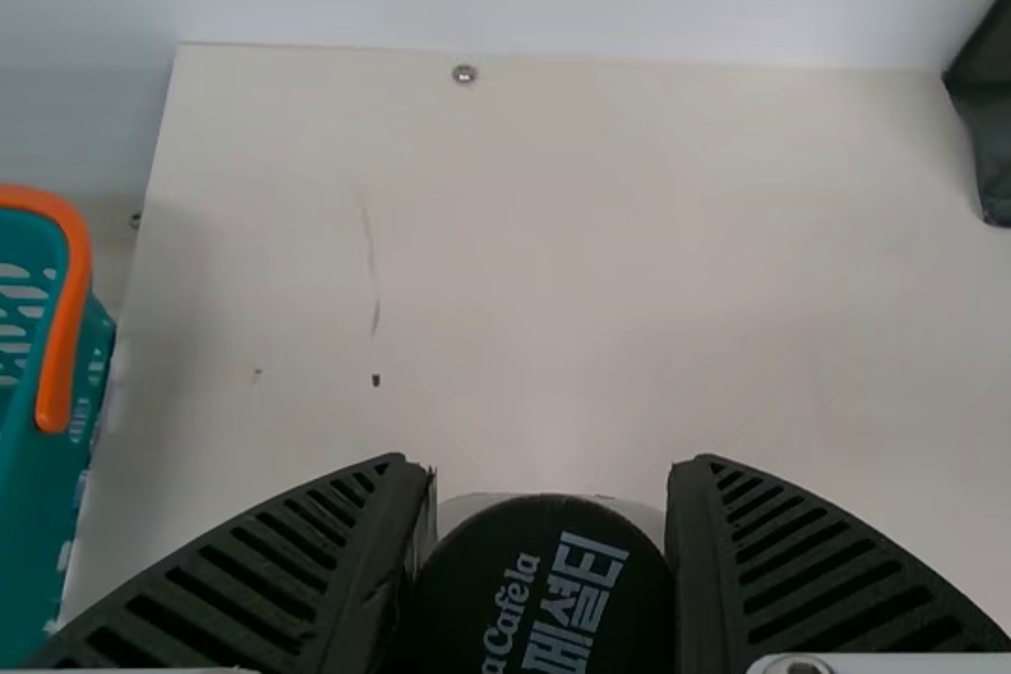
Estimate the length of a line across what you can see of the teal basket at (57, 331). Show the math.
Actual size ~ 18.5 cm
Opposite edges: (57, 199), (57, 616)
Apparent size = 616 - 199 = 417 px
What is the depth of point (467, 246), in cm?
40.3
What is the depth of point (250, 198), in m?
0.400
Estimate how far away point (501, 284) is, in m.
0.396
